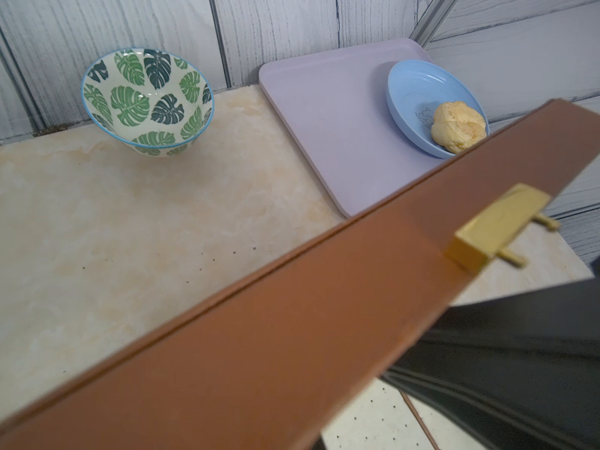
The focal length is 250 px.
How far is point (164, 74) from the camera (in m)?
0.279
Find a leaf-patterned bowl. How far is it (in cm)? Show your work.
Pixel: (146, 93)
Opposite edges: (120, 140), (174, 55)
Size in pixels = sqrt((174 - 120)^2 + (140 - 55)^2) = 101 px
Actual size: about 10.4 cm
Distance from the camera = focal length * actual size / size in pixels = 250 * 10.4 / 101 = 25.7 cm
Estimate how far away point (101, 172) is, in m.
0.263
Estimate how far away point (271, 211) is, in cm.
29.8
